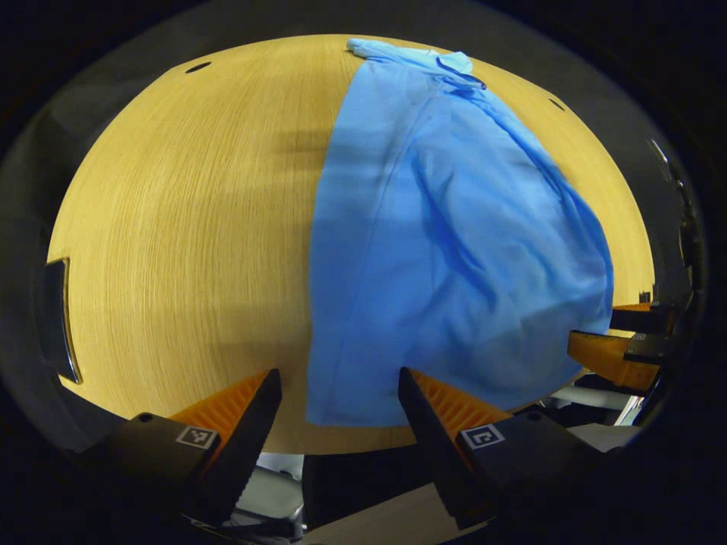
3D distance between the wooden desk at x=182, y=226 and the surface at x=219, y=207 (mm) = 34
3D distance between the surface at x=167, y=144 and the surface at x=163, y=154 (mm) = 14
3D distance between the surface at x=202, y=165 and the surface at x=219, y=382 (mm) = 188
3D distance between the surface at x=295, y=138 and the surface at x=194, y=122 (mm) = 125
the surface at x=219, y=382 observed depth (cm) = 13
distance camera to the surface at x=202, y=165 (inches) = 6
